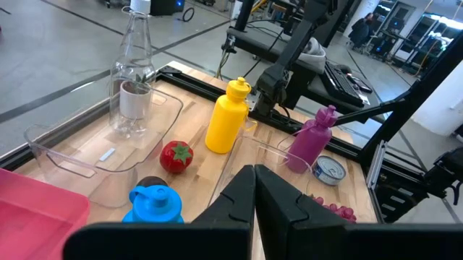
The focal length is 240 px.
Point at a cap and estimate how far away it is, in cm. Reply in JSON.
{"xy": [239, 87], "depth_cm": 50.2}
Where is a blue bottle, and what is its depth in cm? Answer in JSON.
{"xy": [155, 199], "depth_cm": 22.1}
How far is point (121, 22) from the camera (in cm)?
350.3
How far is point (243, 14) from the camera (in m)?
1.012
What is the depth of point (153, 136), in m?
0.568
